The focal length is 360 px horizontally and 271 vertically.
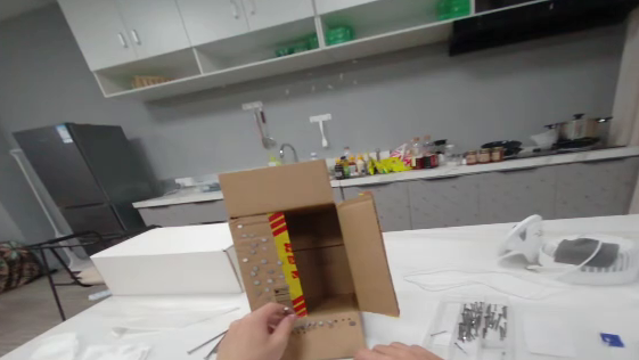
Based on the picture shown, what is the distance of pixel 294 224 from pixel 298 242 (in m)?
0.045

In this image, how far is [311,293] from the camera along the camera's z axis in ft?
1.862

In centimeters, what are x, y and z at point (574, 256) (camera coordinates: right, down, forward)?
(40.5, 15.6, 53.8)

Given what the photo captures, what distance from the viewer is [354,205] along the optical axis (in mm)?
447

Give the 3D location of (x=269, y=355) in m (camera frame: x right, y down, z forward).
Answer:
(-0.056, 0.247, 0.337)

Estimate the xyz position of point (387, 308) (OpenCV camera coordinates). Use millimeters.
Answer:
(81, 199, 391)

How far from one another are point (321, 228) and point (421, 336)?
0.292m

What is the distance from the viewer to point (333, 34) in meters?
2.585

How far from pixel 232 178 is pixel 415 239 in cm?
56.3

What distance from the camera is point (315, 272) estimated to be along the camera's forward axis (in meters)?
0.588

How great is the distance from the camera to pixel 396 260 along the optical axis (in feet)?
2.525

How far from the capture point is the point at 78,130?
9.141 feet

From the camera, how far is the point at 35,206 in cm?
378.8

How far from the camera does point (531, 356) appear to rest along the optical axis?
0.346 meters

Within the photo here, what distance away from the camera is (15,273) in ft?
12.350
